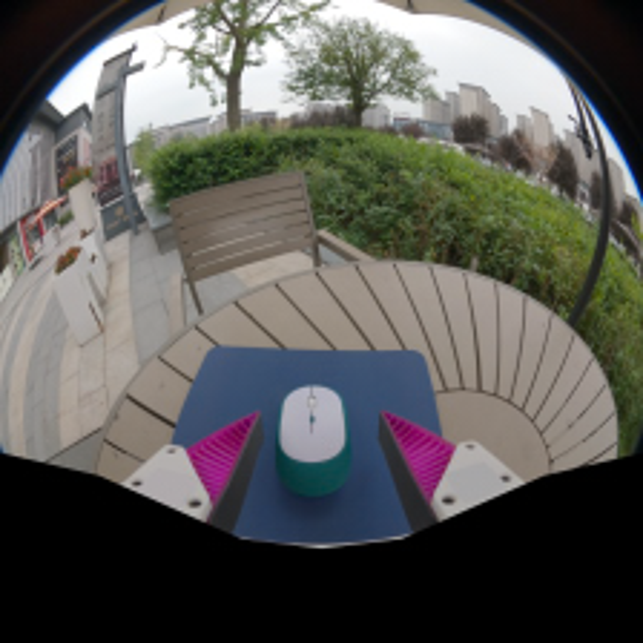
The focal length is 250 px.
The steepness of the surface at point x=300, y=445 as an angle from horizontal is 8 degrees.
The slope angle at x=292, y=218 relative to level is 66 degrees.
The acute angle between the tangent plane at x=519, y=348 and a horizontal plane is 0 degrees.
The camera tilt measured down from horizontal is 42 degrees.
